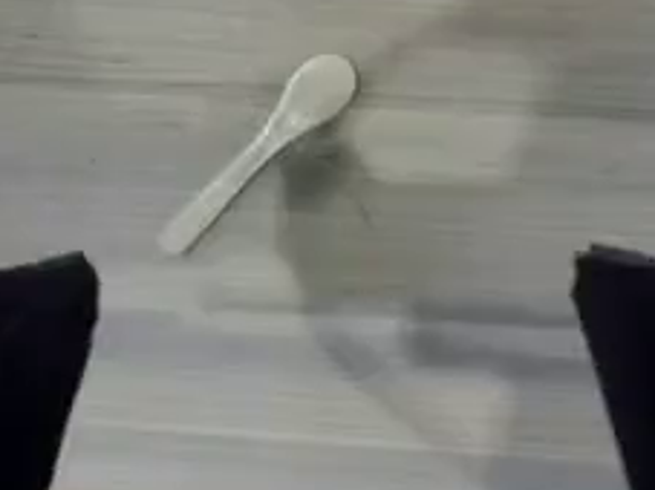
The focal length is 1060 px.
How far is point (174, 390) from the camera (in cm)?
45.5
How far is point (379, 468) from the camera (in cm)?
45.3
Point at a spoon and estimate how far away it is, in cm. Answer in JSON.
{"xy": [324, 85], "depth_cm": 43.5}
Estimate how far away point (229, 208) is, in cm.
44.5
